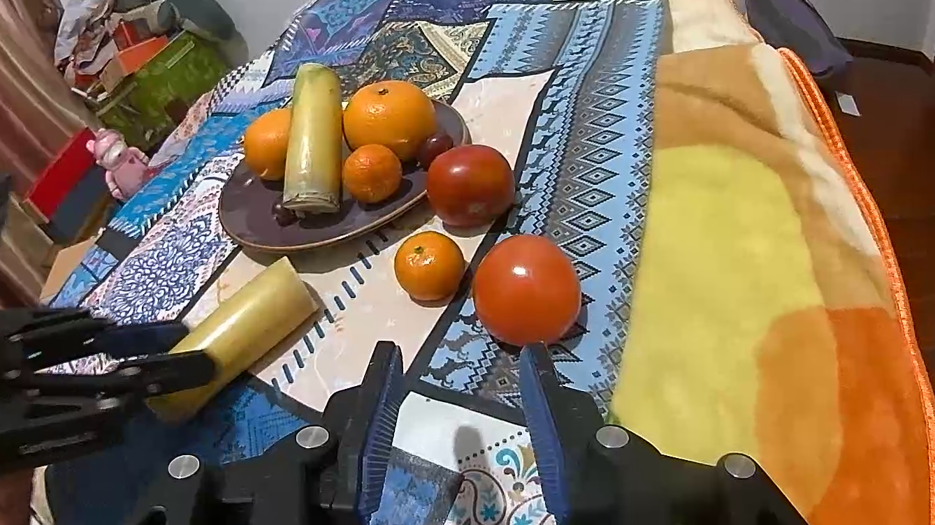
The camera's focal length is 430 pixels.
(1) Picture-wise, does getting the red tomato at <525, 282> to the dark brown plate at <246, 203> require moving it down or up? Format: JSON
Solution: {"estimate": "up"}
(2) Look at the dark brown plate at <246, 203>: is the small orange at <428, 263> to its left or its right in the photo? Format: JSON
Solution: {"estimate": "right"}
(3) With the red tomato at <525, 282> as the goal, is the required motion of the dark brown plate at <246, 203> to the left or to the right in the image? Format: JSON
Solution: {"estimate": "right"}
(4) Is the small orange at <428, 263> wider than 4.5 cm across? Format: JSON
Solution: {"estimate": false}
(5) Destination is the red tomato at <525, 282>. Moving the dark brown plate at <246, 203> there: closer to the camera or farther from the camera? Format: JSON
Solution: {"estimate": "closer"}
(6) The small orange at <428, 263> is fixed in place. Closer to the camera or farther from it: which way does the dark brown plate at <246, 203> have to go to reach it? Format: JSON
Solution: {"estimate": "closer"}
